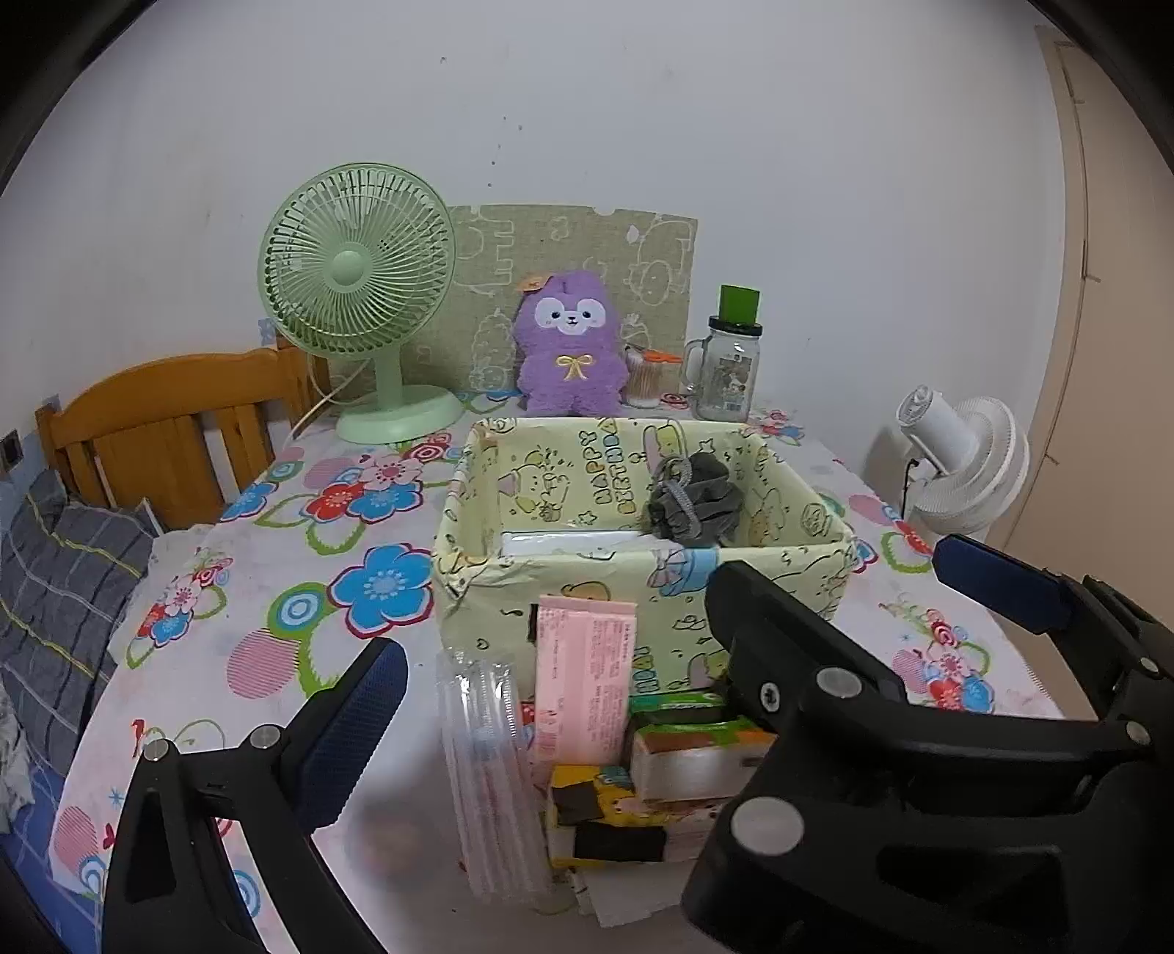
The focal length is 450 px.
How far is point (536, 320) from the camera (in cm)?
54.0
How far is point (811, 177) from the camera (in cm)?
51.8
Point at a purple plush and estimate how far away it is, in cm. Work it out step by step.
Location: (569, 323)
Edge pixels: (522, 349), (617, 342)
Size in pixels = √((617 - 522)² + (349 - 342)²) = 95 px
True size ≈ 12.3 cm
Depth = focal length · true size / size in pixels = 450 · 12.3 / 95 = 58.3 cm
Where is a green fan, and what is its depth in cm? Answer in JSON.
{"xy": [356, 266], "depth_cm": 34.5}
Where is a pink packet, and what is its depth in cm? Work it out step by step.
Location: (585, 637)
Edge pixels: (536, 679), (629, 683)
Size in pixels = √((629 - 536)² + (683 - 679)²) = 93 px
True size ≈ 3.8 cm
Depth = focal length · true size / size in pixels = 450 · 3.8 / 93 = 18.4 cm
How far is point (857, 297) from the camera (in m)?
0.637
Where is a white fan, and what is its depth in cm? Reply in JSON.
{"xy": [976, 445], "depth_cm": 59.0}
